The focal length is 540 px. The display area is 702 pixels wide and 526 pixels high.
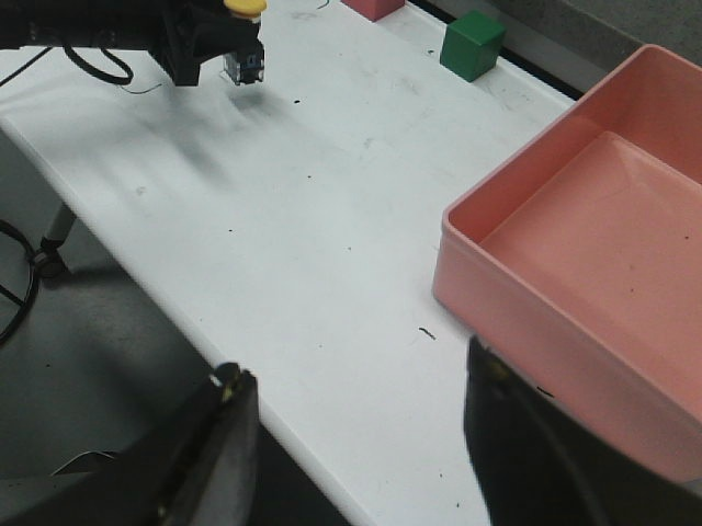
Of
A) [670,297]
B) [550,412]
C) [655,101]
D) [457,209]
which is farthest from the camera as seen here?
[655,101]

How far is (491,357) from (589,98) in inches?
16.80

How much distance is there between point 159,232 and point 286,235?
11.2cm

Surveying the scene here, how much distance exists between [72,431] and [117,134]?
0.790m

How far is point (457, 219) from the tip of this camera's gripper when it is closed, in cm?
30.7

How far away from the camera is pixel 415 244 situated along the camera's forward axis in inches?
19.43

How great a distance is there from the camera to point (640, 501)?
0.062 metres

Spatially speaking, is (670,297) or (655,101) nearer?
(670,297)

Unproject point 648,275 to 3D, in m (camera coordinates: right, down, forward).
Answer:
(0.268, 0.023, 0.484)

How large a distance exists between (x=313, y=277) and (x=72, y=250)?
3.492 ft

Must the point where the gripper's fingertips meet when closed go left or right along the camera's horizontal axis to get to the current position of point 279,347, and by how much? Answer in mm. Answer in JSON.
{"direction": "left", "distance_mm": 57}

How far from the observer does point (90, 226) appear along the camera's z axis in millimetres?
487

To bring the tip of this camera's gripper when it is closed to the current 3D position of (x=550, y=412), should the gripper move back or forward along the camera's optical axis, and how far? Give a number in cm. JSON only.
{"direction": "back", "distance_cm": 3.0}

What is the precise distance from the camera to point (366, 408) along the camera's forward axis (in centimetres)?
40.8

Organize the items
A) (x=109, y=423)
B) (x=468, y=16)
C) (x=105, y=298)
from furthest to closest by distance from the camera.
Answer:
(x=105, y=298), (x=109, y=423), (x=468, y=16)

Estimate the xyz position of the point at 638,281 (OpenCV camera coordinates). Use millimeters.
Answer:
(257, 27, 481)

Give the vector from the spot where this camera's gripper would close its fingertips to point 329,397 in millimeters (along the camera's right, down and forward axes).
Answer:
(-17, 80, 294)

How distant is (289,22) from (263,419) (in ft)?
1.573

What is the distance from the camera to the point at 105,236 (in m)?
0.479

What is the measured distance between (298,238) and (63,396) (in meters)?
0.892

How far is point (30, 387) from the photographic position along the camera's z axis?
1.130m

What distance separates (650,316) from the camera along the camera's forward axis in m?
0.462

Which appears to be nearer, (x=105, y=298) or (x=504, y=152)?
(x=504, y=152)

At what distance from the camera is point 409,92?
60.7cm

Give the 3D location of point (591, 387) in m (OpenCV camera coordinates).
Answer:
(0.165, 0.093, 0.369)

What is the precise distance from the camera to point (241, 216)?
497mm

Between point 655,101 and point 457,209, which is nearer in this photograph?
point 457,209
